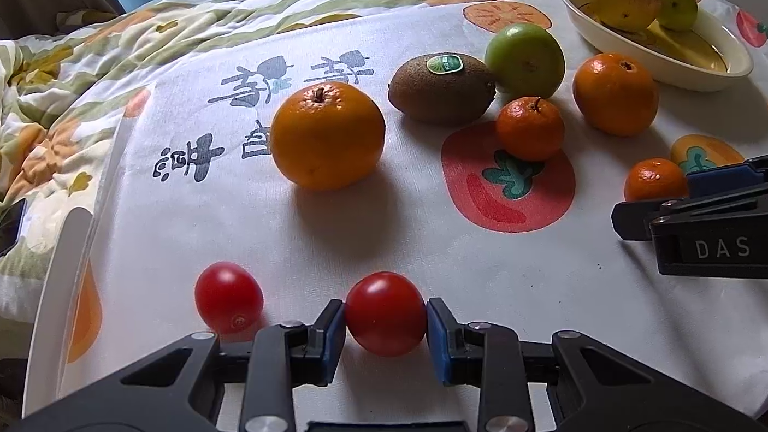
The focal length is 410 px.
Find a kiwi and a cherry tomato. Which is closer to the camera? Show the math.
Kiwi: at (442, 88), depth ≈ 22.4 cm
Cherry tomato: at (386, 313), depth ≈ 14.1 cm
Depths: 14.1 < 22.4
Closer to the camera: cherry tomato
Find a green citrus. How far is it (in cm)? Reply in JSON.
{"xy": [525, 59], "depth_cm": 22.6}
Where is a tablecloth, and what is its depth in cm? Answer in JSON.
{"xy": [448, 253], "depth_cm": 19.2}
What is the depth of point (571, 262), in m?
0.182
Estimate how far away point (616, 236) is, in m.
0.187
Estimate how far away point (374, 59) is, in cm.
30.6
